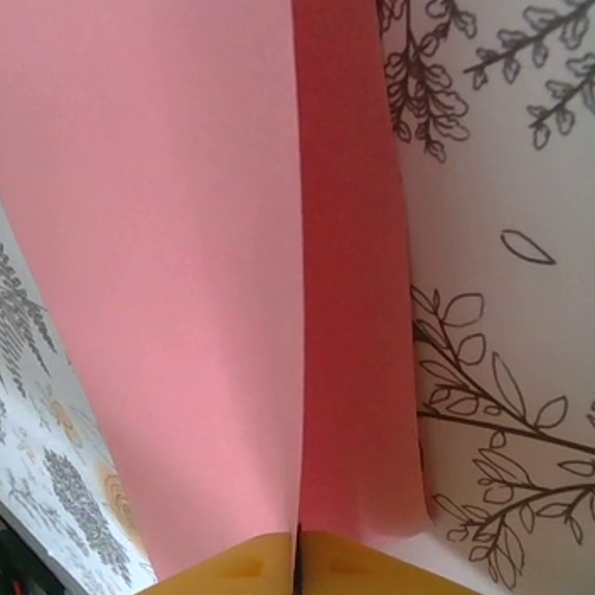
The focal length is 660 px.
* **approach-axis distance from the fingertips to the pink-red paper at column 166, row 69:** 0.020m
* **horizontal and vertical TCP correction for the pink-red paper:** 0.017m left, 0.064m up
